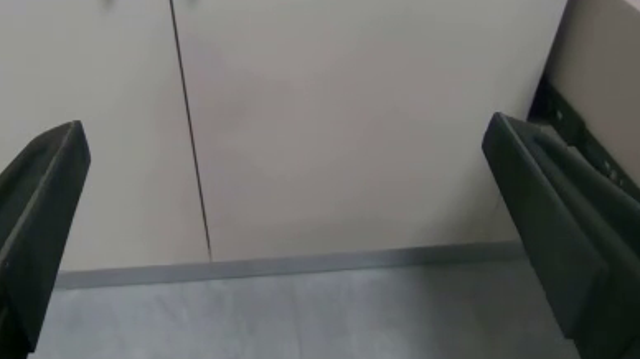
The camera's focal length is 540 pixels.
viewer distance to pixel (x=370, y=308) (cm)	84.5
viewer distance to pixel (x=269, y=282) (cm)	85.9
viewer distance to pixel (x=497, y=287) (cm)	88.5
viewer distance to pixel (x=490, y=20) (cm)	56.9
